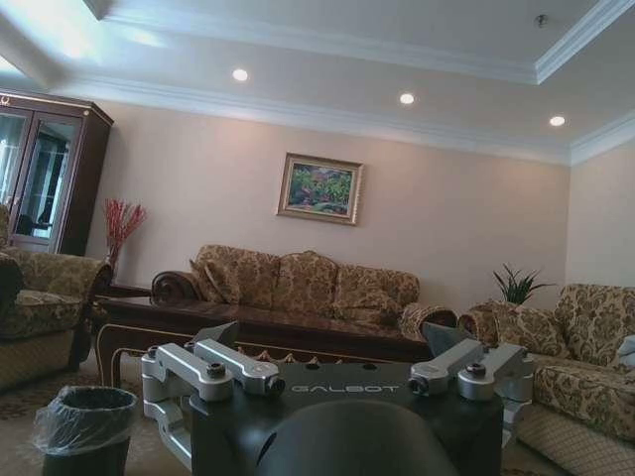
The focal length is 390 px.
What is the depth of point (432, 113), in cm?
383.6
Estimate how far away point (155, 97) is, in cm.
399.0
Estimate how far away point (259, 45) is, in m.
3.088
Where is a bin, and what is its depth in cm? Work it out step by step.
Pixel: (84, 429)
Endpoints: (34, 430), (131, 430)
Apparent size = 131 − 34 = 97 px
Real size ≈ 25.8 cm
Distance from the camera = focal length × real size / apparent size = 390 × 25.8 / 97 = 103.7 cm
